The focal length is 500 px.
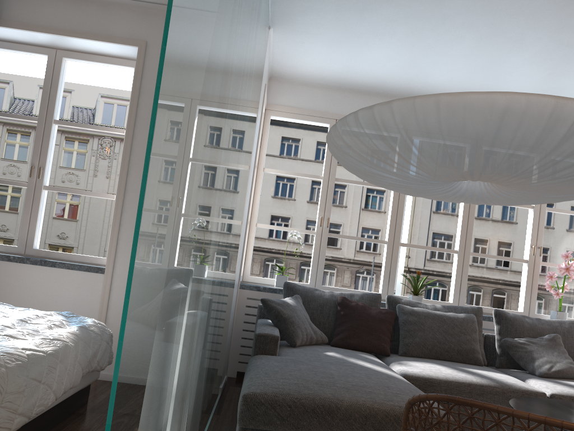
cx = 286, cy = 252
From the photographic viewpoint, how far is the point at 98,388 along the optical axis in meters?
3.40

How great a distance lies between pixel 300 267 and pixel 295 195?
903 cm

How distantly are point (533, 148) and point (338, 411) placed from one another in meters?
1.30

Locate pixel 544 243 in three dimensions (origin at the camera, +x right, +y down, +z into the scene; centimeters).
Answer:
(2533, -88, 4874)

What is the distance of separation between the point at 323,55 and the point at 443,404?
3636mm

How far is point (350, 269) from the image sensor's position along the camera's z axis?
58776 millimetres

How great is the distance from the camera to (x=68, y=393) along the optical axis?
2546mm

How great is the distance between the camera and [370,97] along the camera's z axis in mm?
4774

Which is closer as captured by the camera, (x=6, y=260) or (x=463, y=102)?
(x=463, y=102)

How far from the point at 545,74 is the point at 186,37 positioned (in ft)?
12.6

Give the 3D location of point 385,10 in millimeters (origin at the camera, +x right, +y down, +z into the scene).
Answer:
(664, -1636, 3348)

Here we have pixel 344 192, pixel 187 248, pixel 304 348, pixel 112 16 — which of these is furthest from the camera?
pixel 344 192

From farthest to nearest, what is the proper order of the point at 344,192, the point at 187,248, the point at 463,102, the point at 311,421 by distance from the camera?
the point at 344,192, the point at 311,421, the point at 463,102, the point at 187,248

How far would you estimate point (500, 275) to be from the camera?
164 ft

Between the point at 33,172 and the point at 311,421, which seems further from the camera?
the point at 33,172

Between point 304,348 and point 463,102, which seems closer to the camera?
point 463,102

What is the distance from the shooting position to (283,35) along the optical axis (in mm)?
3886

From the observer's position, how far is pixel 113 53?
3917 millimetres

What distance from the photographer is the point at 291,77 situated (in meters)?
4.68

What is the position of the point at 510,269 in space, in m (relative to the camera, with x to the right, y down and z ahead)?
(22.49, 1.63, 49.79)

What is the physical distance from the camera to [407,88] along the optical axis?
4.58 meters

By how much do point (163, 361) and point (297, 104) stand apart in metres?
3.92

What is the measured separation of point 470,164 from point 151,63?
8.89ft
